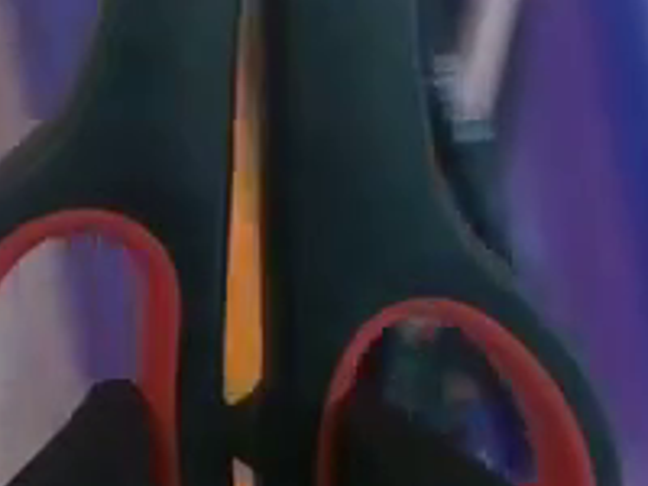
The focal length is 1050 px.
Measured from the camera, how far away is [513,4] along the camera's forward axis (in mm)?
240

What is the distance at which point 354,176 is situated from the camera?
0.097 metres

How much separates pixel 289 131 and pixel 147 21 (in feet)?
0.052

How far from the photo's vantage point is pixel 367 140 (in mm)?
97

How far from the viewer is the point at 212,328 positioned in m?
0.095

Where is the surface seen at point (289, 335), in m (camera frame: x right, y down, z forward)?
(-0.003, 0.008, 0.096)

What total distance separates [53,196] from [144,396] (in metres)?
0.021

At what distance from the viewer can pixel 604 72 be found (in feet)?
0.844

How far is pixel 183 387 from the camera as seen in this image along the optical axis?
0.310ft

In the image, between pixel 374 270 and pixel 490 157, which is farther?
pixel 490 157

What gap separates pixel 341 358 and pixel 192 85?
0.028 meters

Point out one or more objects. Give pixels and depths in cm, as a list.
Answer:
- scissors (251, 218): 9.8 cm

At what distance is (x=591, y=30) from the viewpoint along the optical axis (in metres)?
0.257

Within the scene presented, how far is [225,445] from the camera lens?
9.7 cm

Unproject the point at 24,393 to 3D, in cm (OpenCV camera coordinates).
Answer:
(-5.4, 2.7, 18.4)

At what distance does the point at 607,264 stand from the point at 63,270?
135mm

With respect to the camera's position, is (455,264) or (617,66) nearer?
(455,264)
